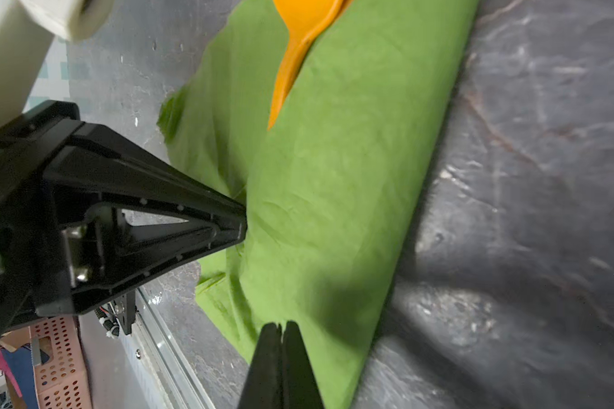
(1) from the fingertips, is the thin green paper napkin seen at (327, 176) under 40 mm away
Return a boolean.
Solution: False
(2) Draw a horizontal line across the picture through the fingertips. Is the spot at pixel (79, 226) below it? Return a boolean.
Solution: False
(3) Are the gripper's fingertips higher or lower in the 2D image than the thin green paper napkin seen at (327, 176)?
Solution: Lower
